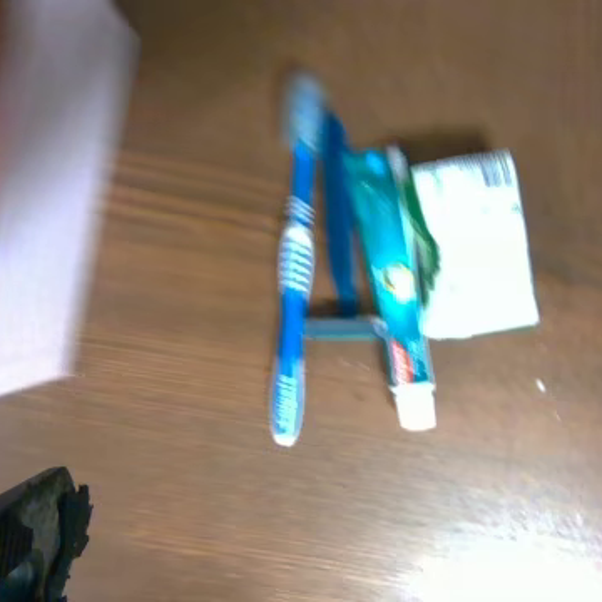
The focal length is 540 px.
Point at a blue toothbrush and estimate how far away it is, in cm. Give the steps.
Location: (303, 94)
Edges: (287, 445), (307, 75)
Apparent size = √((307 − 287)² + (445 − 75)²) = 371 px
True size ≈ 20.0 cm
Distance = focal length × true size / apparent size = 540 × 20.0 / 371 = 29.1 cm
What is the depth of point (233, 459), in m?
0.292
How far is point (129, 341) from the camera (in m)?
0.289
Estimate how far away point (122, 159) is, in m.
0.290
